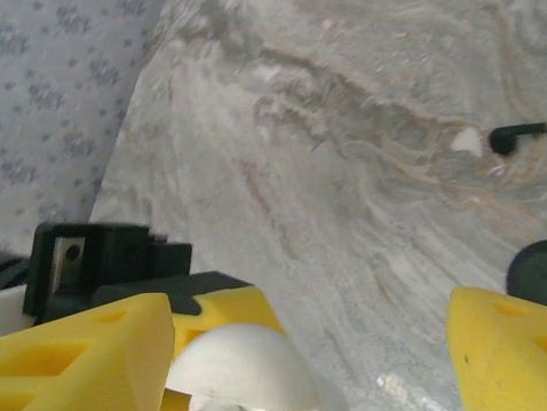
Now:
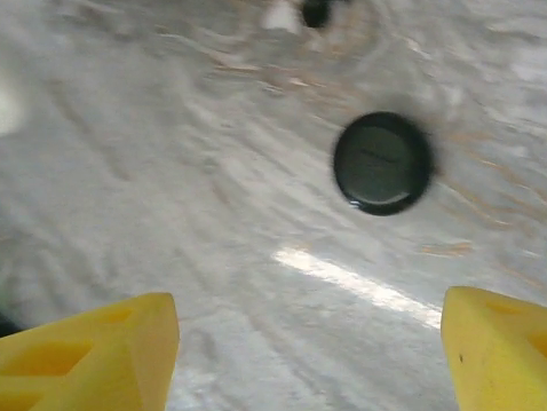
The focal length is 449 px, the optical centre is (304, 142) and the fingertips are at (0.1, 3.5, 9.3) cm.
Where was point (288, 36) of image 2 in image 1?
[473, 158]
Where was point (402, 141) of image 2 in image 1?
out of view
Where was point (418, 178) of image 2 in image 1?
out of view
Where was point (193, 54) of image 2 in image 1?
[379, 160]
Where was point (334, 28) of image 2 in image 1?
[519, 157]
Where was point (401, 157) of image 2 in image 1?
out of view
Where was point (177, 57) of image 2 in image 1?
[364, 161]
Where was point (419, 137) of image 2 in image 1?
out of view
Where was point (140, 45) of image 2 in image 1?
[331, 145]
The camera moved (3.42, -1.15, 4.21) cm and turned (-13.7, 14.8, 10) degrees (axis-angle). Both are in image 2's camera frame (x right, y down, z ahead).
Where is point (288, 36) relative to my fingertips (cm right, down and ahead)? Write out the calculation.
Match in image 1: (473, 158)
Lens distortion: small
With the camera's turn undone = (473, 158) rotated by (13.7, -14.8, -10) degrees = (343, 33)
Disparity in x = 343 - 288 = 55 px
Pixels from centre = 343 - 304 = 39 px
Depth = (focal length * move right - pixels from centre * move ahead) / disparity = (449 * 3.42 - 39 * 4.21) / 55 = (1535.58 - 164.19) / 55 = 1371.39 / 55 = 24.9 cm
Right of the camera = (x - centre x) * depth / focal length = (288 - 304) * 24.9 / 449 = -0.9 cm
Down from the camera = (y - centre y) * depth / focal length = (36 - 142) * 24.9 / 449 = -5.9 cm
Offset = (right, down, depth) - fingertips = (-0.9, -5.9, 24.9) - (0.1, 3.5, 9.3) = (-1.0, -9.4, 15.6) cm
Between the fingers? no
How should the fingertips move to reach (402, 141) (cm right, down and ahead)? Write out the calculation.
Match in image 1: out of view, so can't triangulate
Depth ~ 20.0 cm
Right of the camera = (x - centre x) * depth / focal length = (402 - 304) * 20.0 / 449 = 4.4 cm
Down from the camera = (y - centre y) * depth / focal length = (141 - 142) * 20.0 / 449 = 0.0 cm
Offset = (right, down, depth) - fingertips = (4.4, 0.0, 20.0) - (0.1, 3.5, 9.3) = (4.3, -3.5, 10.7) cm
Between the fingers? no
